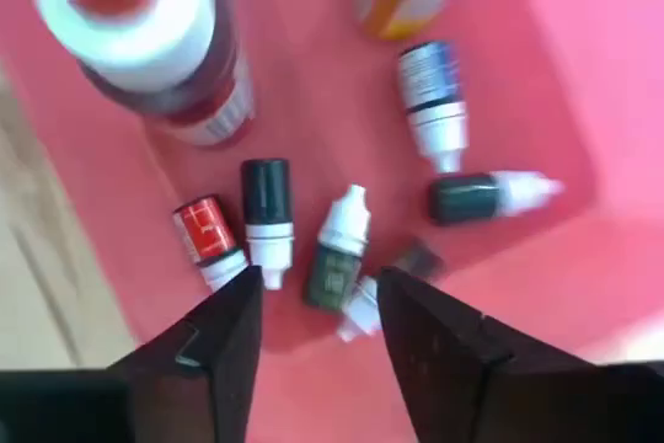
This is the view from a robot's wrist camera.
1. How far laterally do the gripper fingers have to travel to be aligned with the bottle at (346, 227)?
1.0 centimetres to the right.
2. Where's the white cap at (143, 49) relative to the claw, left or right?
Left.
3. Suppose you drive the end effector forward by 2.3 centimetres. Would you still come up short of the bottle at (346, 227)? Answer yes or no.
Yes.
